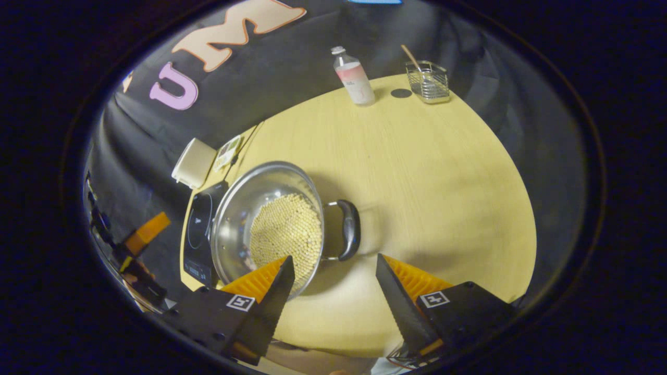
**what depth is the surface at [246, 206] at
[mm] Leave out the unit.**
334

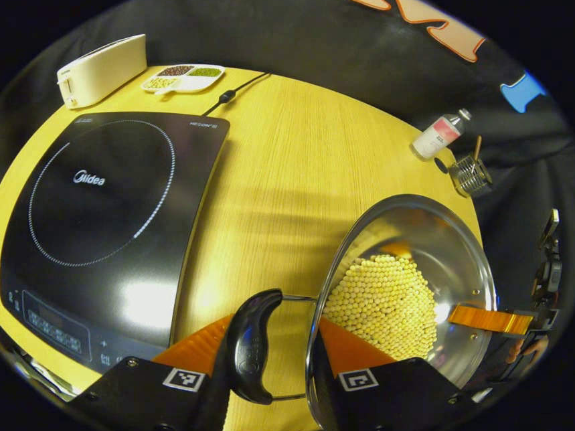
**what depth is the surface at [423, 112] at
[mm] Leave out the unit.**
411

